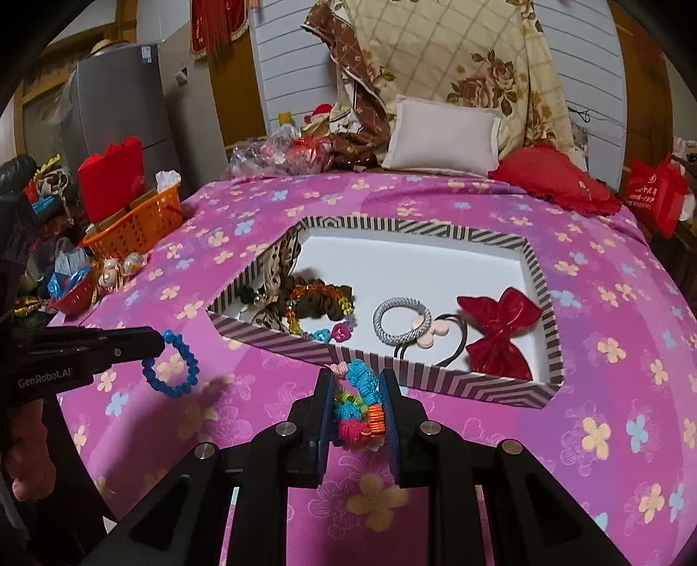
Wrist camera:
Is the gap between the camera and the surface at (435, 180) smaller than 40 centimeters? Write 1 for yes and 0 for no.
0

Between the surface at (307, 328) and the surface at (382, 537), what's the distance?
200 millimeters

